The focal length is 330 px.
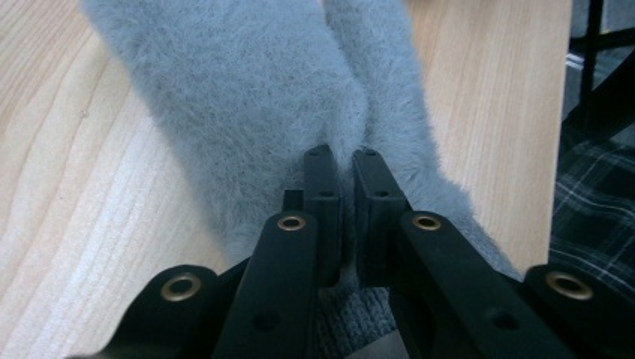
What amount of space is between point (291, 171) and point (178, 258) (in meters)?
0.06

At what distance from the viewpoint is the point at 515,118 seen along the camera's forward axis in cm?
18.5

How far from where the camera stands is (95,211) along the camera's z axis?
5.52 inches

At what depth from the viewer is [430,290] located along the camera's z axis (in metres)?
0.06

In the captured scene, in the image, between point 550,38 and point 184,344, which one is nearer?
point 184,344

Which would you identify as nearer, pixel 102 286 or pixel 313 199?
pixel 313 199

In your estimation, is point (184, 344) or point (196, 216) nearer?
point (184, 344)

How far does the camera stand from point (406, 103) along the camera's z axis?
0.16 m

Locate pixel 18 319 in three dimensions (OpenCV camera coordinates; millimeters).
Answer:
(-115, 54, 125)

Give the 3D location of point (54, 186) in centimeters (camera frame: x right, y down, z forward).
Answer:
(-11.5, 0.3, 14.1)

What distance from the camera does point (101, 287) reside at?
132 mm

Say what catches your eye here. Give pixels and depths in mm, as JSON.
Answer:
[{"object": "fluffy mittens", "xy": [247, 97], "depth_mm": 144}]

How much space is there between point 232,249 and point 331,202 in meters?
0.06

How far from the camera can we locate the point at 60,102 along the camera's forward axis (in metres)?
0.15

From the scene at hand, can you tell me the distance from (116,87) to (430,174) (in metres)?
0.16

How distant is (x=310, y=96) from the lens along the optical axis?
151 millimetres

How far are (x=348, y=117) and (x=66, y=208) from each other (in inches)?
5.09

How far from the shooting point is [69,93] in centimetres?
15.5
